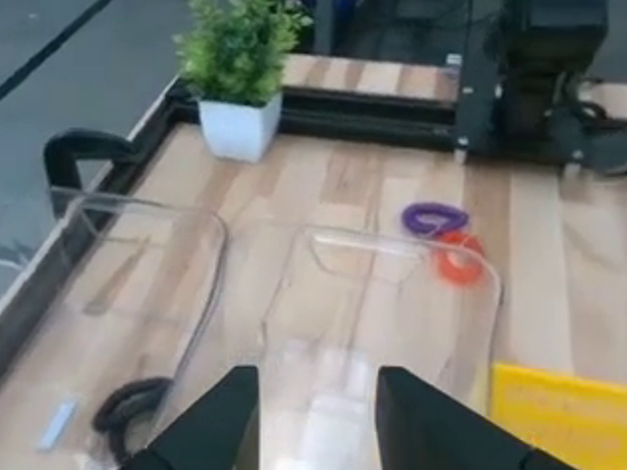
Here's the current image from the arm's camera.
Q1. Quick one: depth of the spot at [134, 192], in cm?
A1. 63.1 centimetres

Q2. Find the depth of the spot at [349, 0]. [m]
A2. 2.436 metres

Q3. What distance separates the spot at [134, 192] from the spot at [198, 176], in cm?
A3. 6.6 centimetres

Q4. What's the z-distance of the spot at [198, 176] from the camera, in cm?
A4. 65.0 centimetres

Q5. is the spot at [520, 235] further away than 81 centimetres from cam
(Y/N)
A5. N

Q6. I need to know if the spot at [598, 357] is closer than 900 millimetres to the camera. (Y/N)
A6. Y

